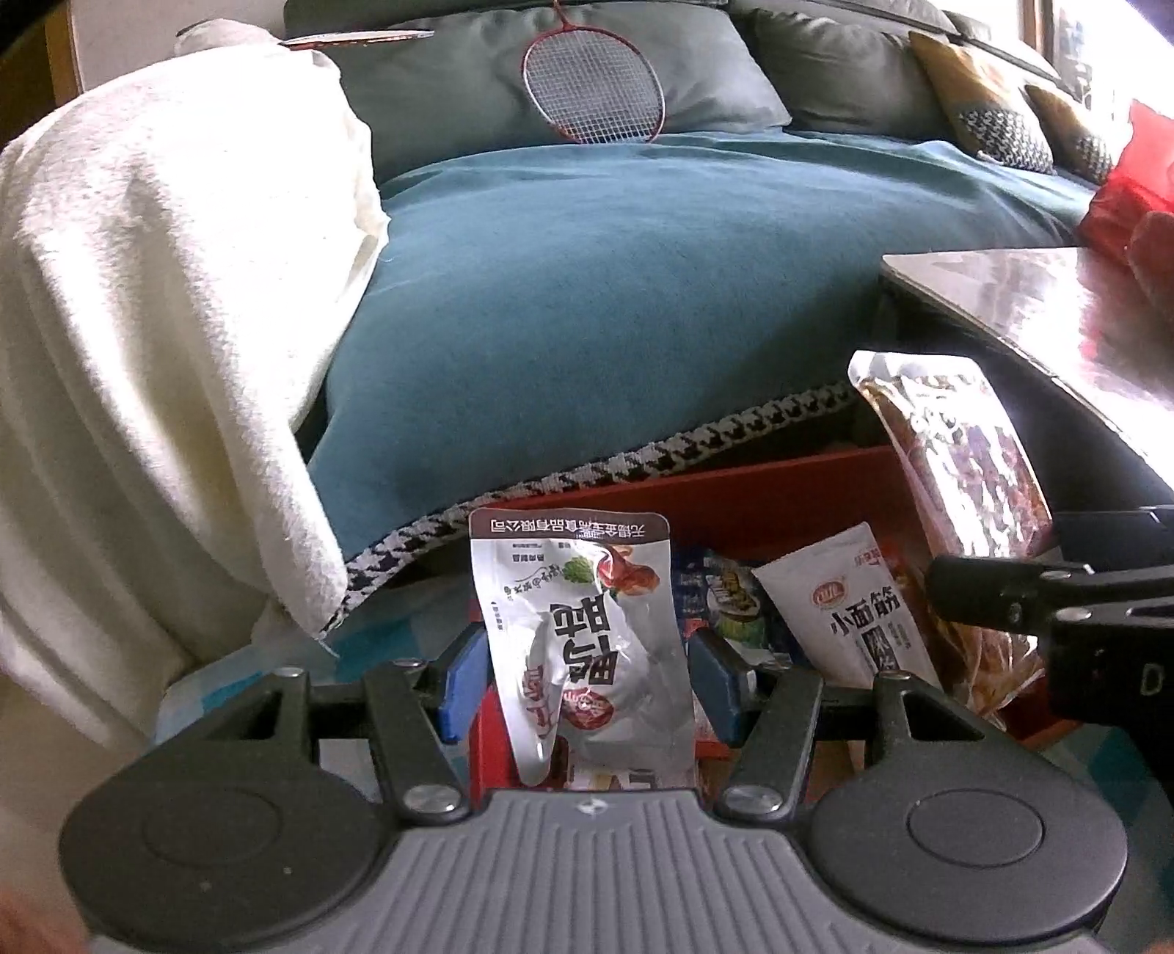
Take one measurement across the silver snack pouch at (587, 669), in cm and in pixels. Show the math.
Physical size ≈ 8.3 cm
Edges: (564, 509), (604, 777)
Size in pixels = √((604 − 564)² + (777 − 509)²) = 271 px
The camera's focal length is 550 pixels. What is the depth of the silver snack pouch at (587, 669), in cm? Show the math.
Depth = focal length × physical size ÷ size in pixels = 550 × 8.3 ÷ 271 = 16.8 cm
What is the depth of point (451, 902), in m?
0.04
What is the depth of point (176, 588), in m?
0.27
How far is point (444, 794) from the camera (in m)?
0.06
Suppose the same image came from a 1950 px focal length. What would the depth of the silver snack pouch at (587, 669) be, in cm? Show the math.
Depth = focal length × physical size ÷ size in pixels = 1950 × 8.3 ÷ 271 = 59.7 cm
